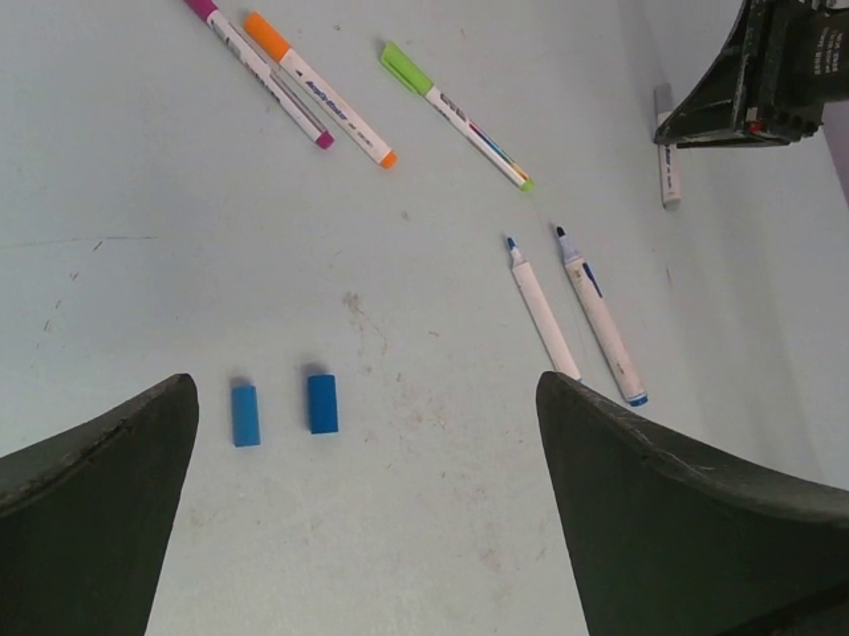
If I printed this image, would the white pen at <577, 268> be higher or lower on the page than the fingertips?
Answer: higher
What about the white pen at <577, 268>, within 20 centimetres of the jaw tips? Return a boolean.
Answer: false
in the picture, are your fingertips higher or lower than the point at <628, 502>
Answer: higher
